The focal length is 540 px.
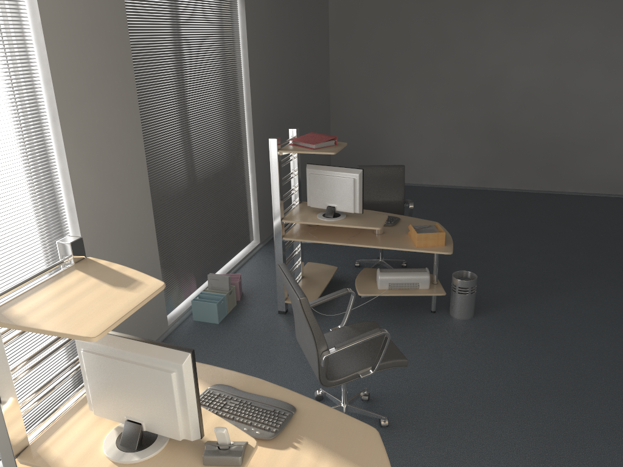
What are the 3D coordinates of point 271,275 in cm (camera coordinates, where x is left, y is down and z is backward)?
(42, 44, -558)

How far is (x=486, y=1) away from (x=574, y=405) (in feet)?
19.6

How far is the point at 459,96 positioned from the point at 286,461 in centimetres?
699

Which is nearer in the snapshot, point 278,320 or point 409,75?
point 278,320

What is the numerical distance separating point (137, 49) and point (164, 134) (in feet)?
2.27

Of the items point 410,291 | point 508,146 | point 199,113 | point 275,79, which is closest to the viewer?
point 410,291

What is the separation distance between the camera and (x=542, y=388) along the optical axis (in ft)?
12.2

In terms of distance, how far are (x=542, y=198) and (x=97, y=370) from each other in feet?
23.8

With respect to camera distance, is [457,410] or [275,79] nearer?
[457,410]

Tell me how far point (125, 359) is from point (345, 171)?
9.06 ft

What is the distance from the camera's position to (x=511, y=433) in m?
3.31

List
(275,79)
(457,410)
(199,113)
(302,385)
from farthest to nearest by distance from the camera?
(275,79)
(199,113)
(302,385)
(457,410)

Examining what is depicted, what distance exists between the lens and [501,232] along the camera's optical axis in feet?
21.6

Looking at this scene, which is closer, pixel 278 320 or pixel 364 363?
pixel 364 363

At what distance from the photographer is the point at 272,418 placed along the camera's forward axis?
7.75ft

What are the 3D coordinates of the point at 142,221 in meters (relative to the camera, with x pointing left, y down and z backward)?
(1.28, -0.09, -4.08)

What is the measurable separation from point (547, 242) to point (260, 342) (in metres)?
3.74

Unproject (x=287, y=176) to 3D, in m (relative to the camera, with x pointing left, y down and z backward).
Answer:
(0.21, -0.49, -4.63)

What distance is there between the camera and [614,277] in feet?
17.5

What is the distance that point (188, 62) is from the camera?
4654 millimetres

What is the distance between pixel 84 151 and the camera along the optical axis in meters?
3.43

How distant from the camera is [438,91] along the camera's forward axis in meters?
8.12

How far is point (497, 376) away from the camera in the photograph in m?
3.86
